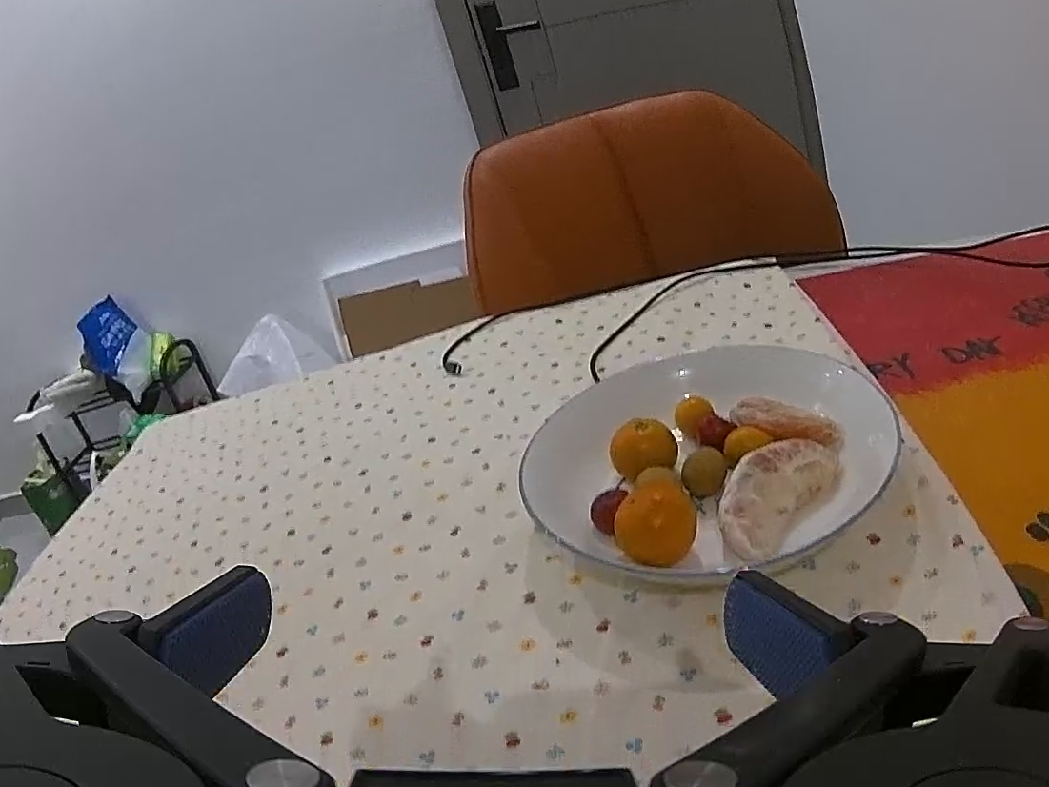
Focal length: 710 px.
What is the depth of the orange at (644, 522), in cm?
33.3
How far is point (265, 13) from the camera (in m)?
1.542
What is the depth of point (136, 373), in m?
1.811
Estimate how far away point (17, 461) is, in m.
2.242
